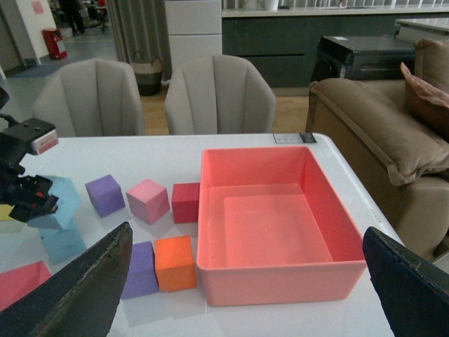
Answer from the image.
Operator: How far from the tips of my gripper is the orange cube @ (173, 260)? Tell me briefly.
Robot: The gap from the gripper tips to the orange cube @ (173, 260) is around 34.8 centimeters.
